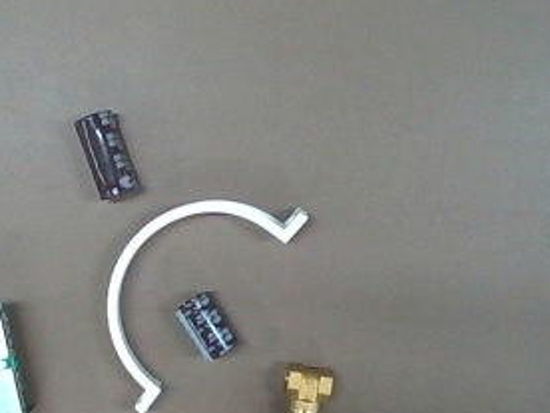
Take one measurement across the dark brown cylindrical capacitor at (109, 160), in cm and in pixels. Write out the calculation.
Real size ≈ 6.3 cm
Edge pixels: (94, 115), (122, 198)
Size in pixels = sqrt((122 - 94)^2 + (198 - 115)^2) = 88 px
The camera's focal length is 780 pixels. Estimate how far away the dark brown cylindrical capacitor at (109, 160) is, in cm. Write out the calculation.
Depth = focal length * real size / size in pixels = 780 * 6.3 / 88 = 55.8 cm
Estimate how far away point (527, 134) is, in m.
0.573
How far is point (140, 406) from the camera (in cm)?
60.5
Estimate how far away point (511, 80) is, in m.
0.567
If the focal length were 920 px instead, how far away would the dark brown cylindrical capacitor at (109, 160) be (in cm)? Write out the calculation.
Depth = focal length * real size / size in pixels = 920 * 6.3 / 88 = 65.9 cm
